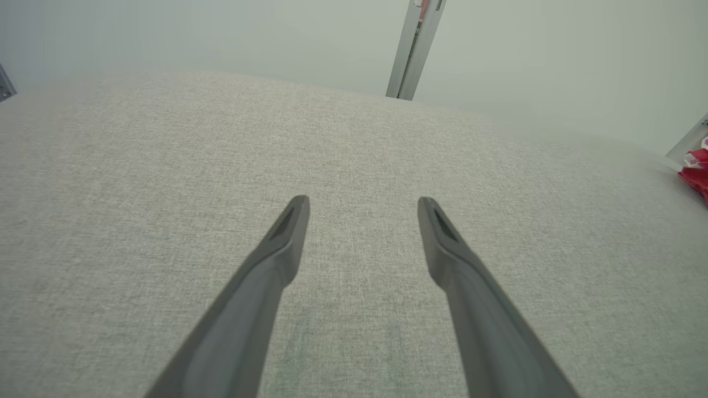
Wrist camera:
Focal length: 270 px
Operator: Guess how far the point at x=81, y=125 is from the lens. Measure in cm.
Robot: 22.9 cm
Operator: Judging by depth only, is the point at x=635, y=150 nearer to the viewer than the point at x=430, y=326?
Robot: No
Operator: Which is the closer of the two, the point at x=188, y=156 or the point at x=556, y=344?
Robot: The point at x=556, y=344
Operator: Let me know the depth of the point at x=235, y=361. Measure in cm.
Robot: 5.5 cm
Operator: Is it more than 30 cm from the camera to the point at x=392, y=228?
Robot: No
